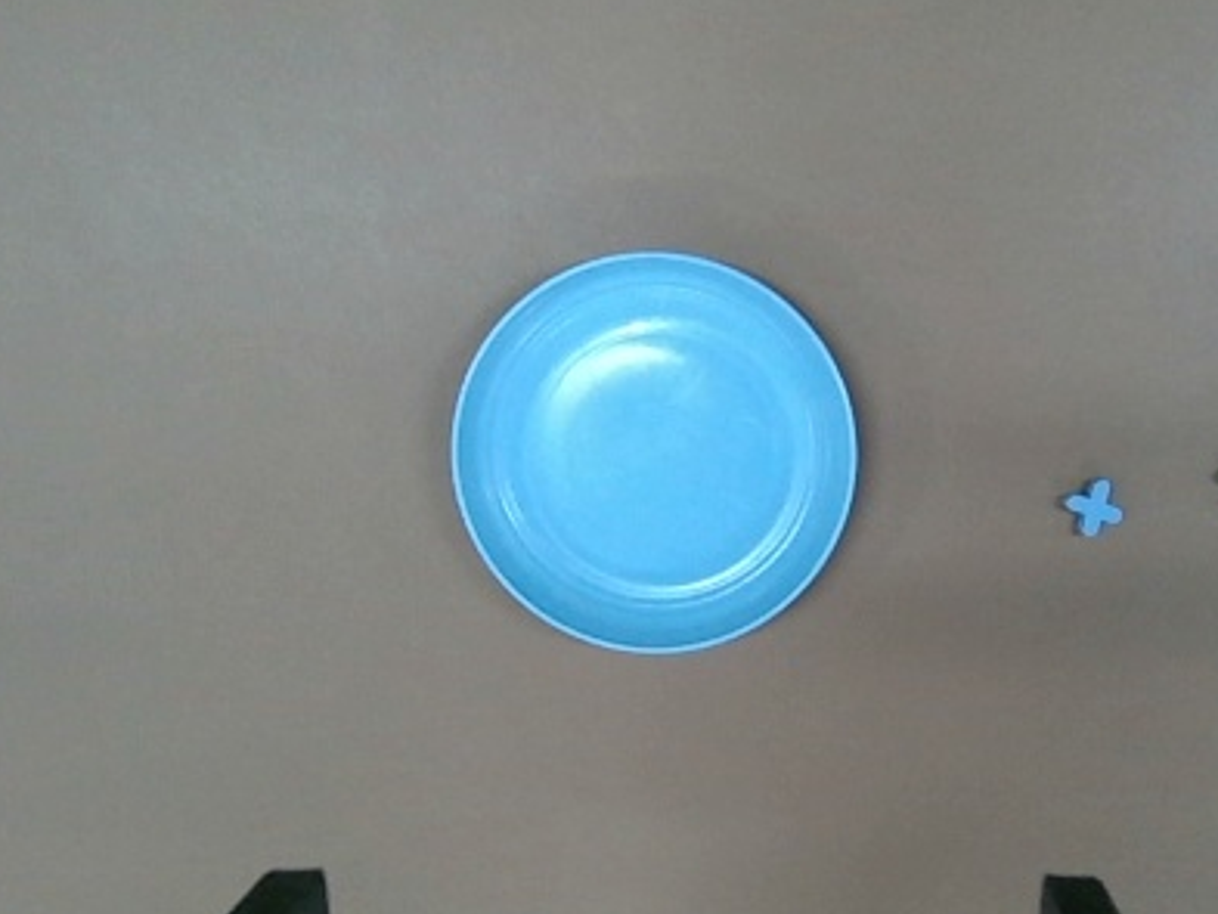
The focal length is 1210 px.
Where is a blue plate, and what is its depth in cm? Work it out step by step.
Pixel: (658, 453)
Edge pixels: (511, 309), (796, 594)
Apparent span = sqrt((796 - 511)^2 + (594 - 309)^2) = 403 px
Physical span: about 19.9 cm
Distance from the camera = focal length * physical span / apparent span = 1210 * 19.9 / 403 = 59.7 cm
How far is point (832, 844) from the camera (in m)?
0.651
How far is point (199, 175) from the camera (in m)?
0.590
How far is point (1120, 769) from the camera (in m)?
0.647
